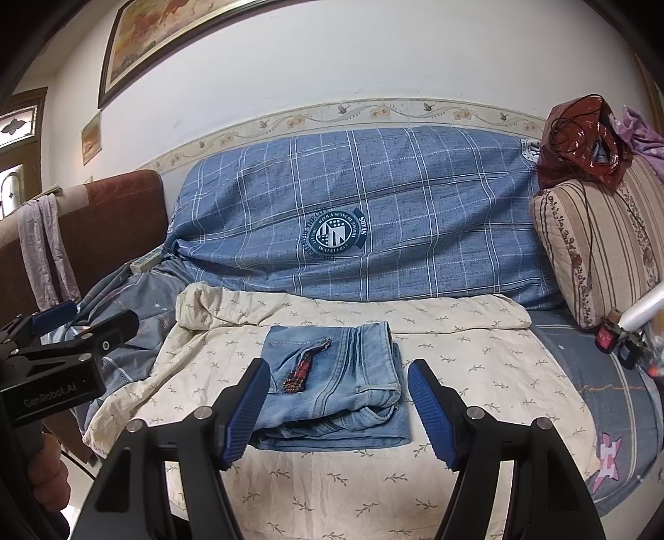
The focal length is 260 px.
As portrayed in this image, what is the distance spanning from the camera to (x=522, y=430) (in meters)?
0.065

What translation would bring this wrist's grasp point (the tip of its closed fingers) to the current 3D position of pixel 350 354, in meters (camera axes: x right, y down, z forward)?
(0.020, 0.053, 0.238)

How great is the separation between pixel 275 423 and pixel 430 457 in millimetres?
194

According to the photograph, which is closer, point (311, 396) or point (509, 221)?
point (311, 396)

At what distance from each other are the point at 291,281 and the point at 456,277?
0.393 meters

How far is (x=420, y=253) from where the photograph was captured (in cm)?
56.3

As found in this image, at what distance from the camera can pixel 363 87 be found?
68.8 centimetres

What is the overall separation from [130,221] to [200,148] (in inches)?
17.02

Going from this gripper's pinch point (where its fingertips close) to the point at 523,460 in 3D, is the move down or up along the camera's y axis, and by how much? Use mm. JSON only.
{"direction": "down", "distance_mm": 23}

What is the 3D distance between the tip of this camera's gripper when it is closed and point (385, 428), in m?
0.200

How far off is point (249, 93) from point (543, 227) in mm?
1076

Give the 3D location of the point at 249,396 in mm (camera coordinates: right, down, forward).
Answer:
(-36, 43, 95)

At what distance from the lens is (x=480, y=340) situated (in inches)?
15.89

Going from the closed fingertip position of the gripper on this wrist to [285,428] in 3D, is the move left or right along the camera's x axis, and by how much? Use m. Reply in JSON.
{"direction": "left", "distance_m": 0.061}

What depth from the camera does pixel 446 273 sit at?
550 mm

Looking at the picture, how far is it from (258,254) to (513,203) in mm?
667

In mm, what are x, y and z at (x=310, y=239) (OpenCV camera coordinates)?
(-62, -130, 607)

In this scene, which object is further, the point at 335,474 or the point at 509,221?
the point at 509,221

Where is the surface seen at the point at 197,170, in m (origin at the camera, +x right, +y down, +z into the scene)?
(-0.458, -0.406, 0.684)

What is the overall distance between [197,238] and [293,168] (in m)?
0.349

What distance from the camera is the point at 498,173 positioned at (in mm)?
507

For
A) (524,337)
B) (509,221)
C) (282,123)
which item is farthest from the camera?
(282,123)

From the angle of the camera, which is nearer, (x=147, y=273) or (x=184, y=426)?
(x=184, y=426)

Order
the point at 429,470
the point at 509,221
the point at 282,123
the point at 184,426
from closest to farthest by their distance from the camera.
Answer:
the point at 184,426 → the point at 429,470 → the point at 509,221 → the point at 282,123

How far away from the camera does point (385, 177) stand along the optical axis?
0.572 m

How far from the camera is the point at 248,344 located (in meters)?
0.511

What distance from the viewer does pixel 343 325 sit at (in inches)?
20.54
